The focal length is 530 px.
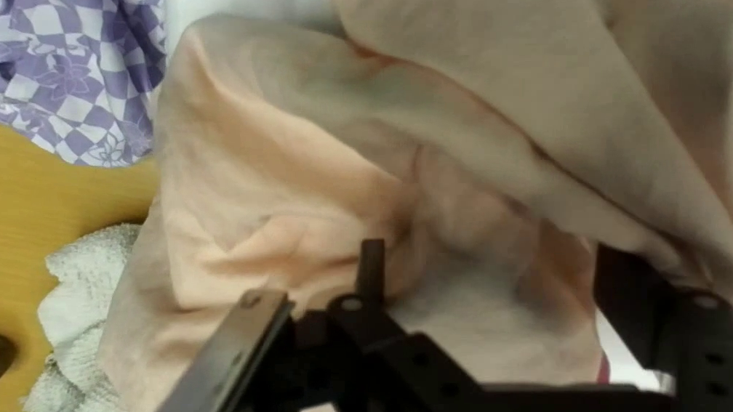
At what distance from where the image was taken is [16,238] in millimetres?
407

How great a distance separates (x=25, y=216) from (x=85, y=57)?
14.9cm

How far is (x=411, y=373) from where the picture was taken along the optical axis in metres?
0.09

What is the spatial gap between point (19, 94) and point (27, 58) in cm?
2.2

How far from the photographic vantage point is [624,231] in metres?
0.13

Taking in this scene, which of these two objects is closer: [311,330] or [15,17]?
[311,330]

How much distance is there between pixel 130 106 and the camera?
0.30 m

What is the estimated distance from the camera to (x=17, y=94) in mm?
321

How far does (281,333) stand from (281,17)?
11.0 cm

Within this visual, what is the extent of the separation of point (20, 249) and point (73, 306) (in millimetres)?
63

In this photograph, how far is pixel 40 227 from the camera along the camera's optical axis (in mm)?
401

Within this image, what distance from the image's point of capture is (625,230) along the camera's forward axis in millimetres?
127

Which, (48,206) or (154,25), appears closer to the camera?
(154,25)

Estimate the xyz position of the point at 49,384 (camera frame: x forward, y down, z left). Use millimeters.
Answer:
(423, 136, 241)

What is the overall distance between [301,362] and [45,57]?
0.29 metres

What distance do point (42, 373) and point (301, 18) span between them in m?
0.40

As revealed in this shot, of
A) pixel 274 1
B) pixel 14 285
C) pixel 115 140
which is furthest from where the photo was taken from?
pixel 14 285

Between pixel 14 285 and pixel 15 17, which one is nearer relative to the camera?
pixel 15 17

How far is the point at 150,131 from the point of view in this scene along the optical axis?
12.51 inches

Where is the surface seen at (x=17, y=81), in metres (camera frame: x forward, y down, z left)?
(0.319, -0.071, 0.198)

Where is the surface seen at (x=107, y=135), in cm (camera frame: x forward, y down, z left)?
(35.3, -4.5, 16.5)

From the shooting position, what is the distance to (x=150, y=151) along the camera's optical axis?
33.0cm

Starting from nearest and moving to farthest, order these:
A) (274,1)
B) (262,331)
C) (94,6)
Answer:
(262,331), (274,1), (94,6)
